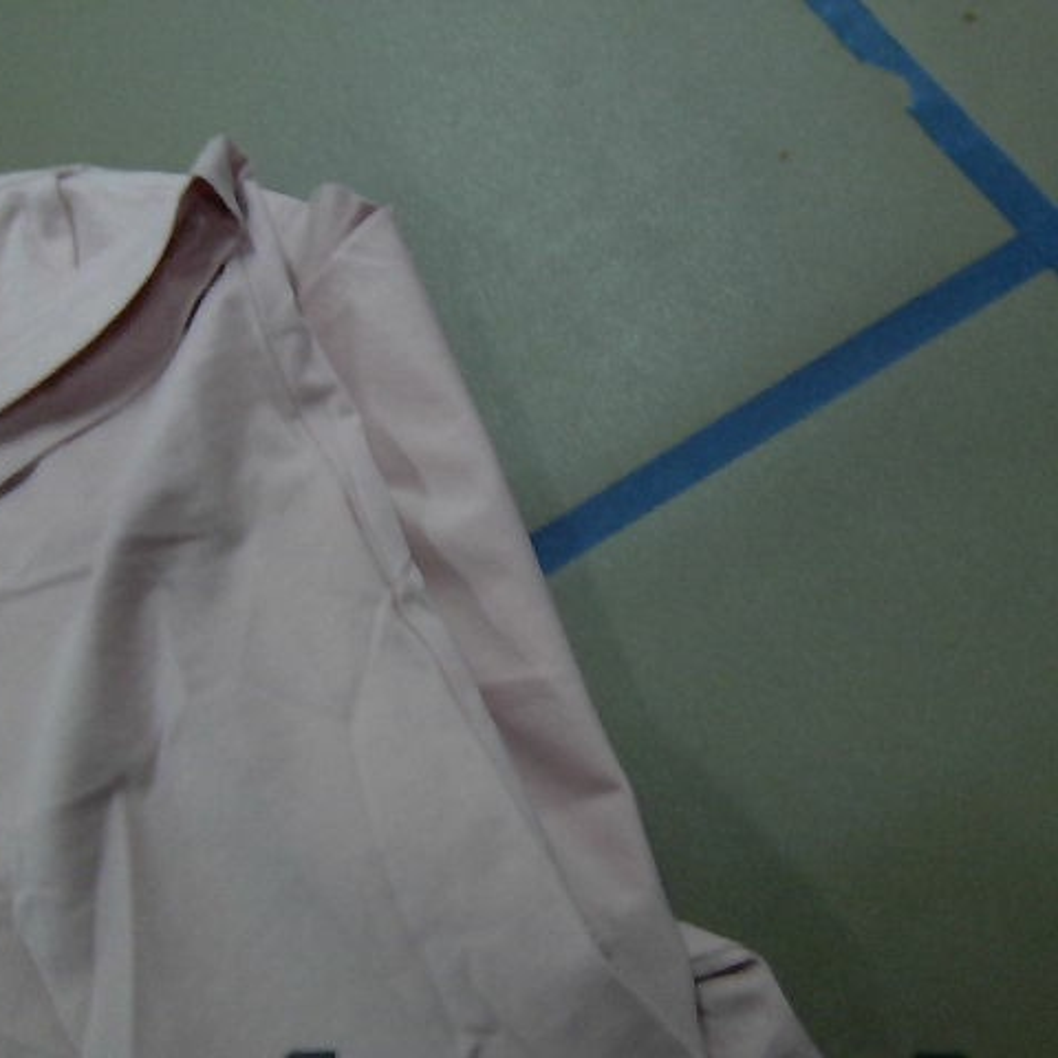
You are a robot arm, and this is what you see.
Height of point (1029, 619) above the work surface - 0.000 m
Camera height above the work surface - 0.208 m
